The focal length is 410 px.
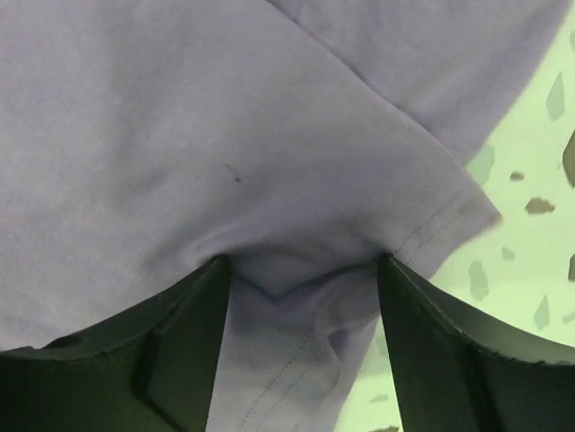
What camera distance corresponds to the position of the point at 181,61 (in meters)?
0.133

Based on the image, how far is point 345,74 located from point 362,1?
0.022m

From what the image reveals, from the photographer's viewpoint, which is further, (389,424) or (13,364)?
(389,424)

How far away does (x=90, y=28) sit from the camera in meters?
0.128

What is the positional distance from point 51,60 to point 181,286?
3.36 inches

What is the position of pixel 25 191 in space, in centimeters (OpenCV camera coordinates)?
(-9.1, -0.8, 14.6)

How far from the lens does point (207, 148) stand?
0.140 m

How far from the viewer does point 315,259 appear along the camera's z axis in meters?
0.150

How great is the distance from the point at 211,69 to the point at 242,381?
0.118m

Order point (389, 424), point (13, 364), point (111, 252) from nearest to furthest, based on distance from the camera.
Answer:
point (13, 364), point (111, 252), point (389, 424)

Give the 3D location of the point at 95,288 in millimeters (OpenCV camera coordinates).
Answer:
(-72, 27, 157)

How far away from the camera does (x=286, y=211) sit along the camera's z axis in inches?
5.66

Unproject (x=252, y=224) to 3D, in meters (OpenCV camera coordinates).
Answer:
(-0.012, 0.003, 0.146)

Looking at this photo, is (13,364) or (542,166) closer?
(13,364)

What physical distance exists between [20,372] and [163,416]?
0.137 ft

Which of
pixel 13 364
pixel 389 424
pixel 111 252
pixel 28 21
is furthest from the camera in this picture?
pixel 389 424

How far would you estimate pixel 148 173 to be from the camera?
144 millimetres

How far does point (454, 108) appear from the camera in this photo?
13.7 centimetres

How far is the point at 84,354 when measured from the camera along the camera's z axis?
0.189ft

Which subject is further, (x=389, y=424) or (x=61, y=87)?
(x=389, y=424)

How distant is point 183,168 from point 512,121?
0.116 metres

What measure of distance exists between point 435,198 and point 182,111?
0.300 feet

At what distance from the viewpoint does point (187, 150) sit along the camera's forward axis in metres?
0.141
